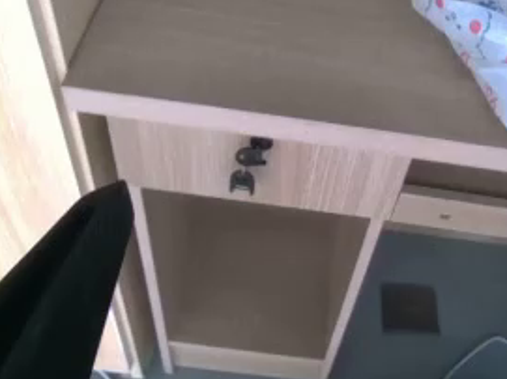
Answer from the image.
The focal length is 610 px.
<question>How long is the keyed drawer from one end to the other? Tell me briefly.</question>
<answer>That's around 11.3 inches.</answer>
